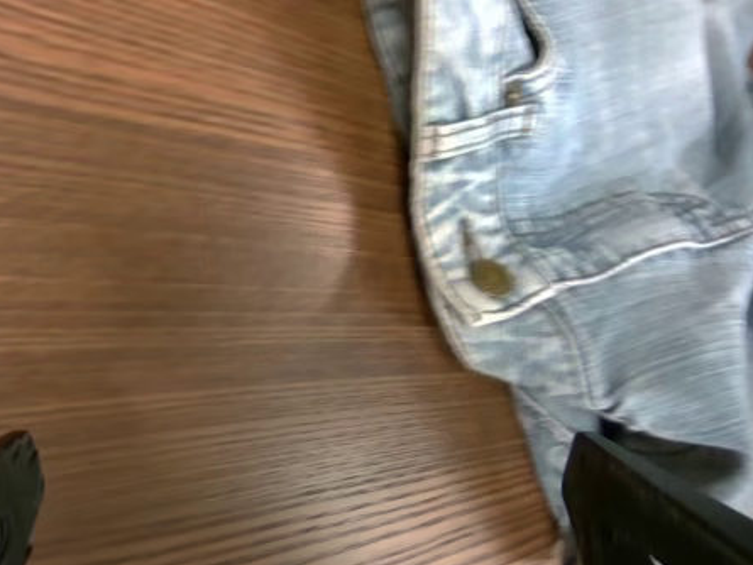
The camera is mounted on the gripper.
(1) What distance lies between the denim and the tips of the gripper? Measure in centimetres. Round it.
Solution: Measured at the fingertips, my distance to the denim is 21 cm.
